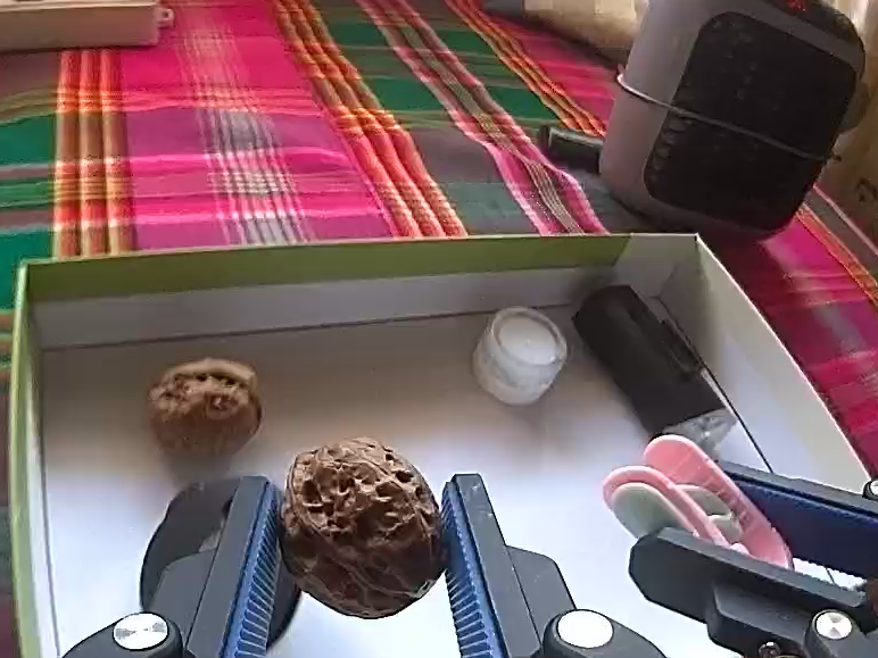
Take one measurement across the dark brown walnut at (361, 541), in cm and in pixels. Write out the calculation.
True size ≈ 3.1 cm
Edges: (355, 439), (367, 619)
Size in pixels = √((367 - 355)² + (619 - 439)²) = 180 px
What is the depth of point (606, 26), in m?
0.454
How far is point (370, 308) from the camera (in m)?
0.224
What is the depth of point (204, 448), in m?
0.171
